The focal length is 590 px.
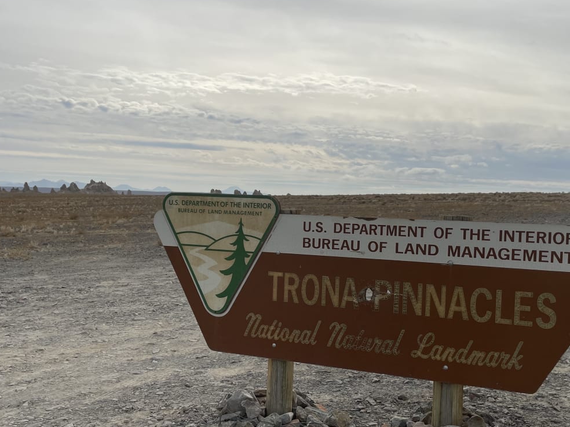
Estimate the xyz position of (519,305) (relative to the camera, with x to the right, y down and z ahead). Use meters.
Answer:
(1.26, 0.49, 3.13)

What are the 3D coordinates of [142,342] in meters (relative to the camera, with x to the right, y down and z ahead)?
(-1.88, 1.71, 7.74)

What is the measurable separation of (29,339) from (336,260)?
19.4 feet

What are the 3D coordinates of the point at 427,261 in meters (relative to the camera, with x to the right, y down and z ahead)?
(0.81, 0.28, 3.33)

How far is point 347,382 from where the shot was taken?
6.11 metres

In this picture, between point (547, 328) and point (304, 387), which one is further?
point (304, 387)

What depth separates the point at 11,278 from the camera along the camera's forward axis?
42.5 ft

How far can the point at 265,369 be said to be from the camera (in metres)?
6.62

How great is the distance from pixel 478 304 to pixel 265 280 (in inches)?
52.5

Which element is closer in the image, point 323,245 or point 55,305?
point 323,245

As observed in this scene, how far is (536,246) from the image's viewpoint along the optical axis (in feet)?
10.1

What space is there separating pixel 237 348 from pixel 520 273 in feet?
6.06

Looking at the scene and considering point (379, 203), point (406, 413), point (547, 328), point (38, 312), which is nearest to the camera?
point (547, 328)

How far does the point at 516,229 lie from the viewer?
3.12 m

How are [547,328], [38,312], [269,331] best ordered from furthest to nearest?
[38,312] > [269,331] > [547,328]

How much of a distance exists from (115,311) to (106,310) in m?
0.17

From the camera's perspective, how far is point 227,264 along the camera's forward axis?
3.90 metres

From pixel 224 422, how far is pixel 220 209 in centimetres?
139

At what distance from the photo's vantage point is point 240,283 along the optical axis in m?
3.87

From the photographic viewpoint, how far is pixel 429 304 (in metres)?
3.34

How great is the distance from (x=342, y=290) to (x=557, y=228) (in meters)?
1.26

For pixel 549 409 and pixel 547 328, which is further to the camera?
pixel 549 409

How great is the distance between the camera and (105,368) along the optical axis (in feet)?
22.0
